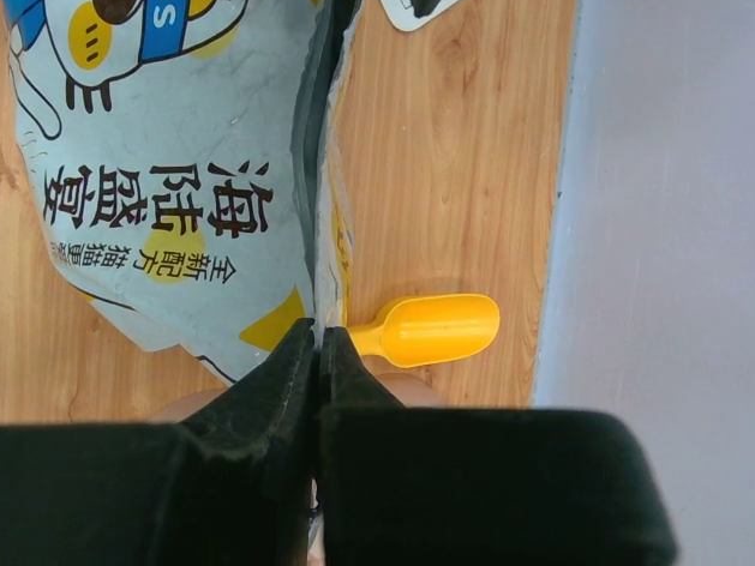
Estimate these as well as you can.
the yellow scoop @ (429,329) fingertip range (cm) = 29.9
